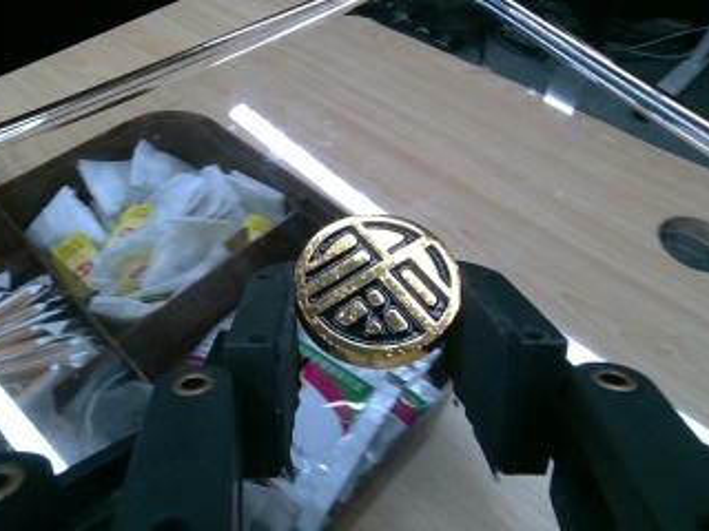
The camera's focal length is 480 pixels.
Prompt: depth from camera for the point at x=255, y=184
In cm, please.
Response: 28.5

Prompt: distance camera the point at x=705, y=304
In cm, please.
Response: 30.4

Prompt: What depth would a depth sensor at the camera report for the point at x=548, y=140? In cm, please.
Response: 39.5

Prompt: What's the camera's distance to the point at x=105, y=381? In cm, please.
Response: 20.4

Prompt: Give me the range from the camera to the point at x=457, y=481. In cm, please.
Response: 23.7

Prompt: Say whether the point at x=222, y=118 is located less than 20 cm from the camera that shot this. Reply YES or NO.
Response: NO

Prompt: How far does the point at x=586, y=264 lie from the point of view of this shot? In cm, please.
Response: 32.0

